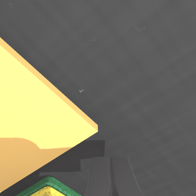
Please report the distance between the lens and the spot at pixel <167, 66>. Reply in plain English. In camera coordinates, the spot at pixel <167, 66> has a depth of 9.6 centimetres.
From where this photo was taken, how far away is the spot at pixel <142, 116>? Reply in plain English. The range from the camera to the spot at pixel <142, 116> is 11.2 centimetres.
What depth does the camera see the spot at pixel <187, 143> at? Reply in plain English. The spot at pixel <187, 143> has a depth from the camera of 12.3 centimetres.
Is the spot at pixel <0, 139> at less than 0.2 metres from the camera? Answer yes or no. Yes.
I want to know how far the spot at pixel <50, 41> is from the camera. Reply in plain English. From the viewpoint of this photo, the spot at pixel <50, 41> is 8.8 centimetres away.
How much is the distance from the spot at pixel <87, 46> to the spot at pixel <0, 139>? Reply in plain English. The vector from the spot at pixel <87, 46> to the spot at pixel <0, 139> has a length of 6.5 centimetres.
